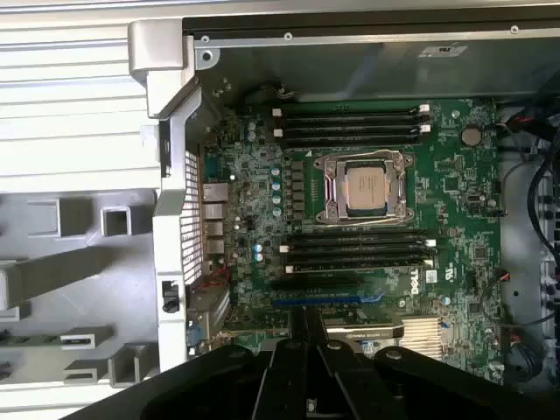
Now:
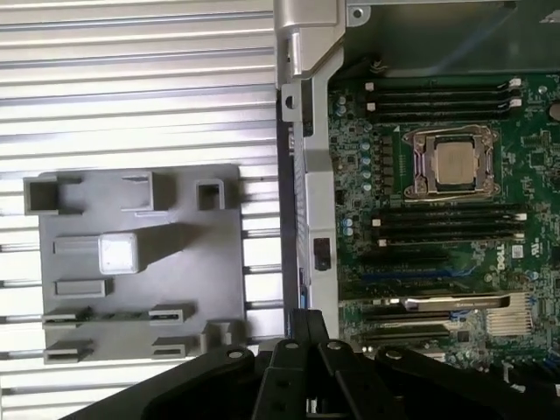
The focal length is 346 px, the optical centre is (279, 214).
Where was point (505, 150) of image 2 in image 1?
[418, 174]
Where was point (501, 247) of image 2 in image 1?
[415, 272]
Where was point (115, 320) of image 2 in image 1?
[28, 345]
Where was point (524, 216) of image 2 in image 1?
[433, 242]
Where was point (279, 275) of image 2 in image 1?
hidden
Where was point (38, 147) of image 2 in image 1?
out of view
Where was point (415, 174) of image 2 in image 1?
[326, 199]
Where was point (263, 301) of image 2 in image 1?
hidden
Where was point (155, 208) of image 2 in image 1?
[63, 235]
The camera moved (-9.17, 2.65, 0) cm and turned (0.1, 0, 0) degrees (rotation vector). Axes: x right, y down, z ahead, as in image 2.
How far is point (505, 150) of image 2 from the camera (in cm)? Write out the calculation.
Same point in image 1: (418, 174)
Lens distortion: small
Corrected for the turn = (418, 174) rotated by (-0.1, 0, 0) degrees = (418, 175)
Disparity in x = 418 - 505 = -87 px
Pixels from centre = 418 - 279 = 139 px
Depth = (focal length * move right - pixels from centre * move ahead) / disparity = (346 * (-9.17) - 139 * 0) / (-87) = (-3172.82 - 0) / (-87) = -3172.82 / (-87) = 36.5 cm
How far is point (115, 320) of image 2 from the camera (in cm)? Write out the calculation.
Same point in image 1: (28, 345)
Lens distortion: small
Corrected for the turn = (28, 345) rotated by (-0.1, 0, 0) degrees = (28, 346)
Disparity in x = 28 - 115 = -87 px
Pixels from centre = 28 - 279 = -251 px
Depth = (focal length * move right - pixels from centre * move ahead) / disparity = (346 * (-9.17) - (-251) * 0) / (-87) = (-3172.82 - 0) / (-87) = -3172.82 / (-87) = 36.5 cm
